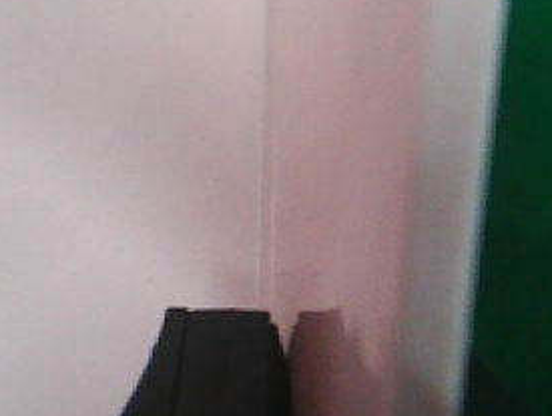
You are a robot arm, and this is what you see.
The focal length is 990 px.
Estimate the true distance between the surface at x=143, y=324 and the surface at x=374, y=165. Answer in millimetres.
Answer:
Looks like 66 mm.
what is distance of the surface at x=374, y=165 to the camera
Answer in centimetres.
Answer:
I'd say 13.6 cm.
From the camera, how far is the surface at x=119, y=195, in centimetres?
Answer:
Approximately 17.7 cm.
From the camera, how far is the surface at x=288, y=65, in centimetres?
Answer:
About 16.2 cm from the camera.
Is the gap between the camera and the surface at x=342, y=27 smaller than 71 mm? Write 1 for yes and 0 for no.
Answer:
0
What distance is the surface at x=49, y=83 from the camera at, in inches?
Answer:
I'd estimate 6.7 in.
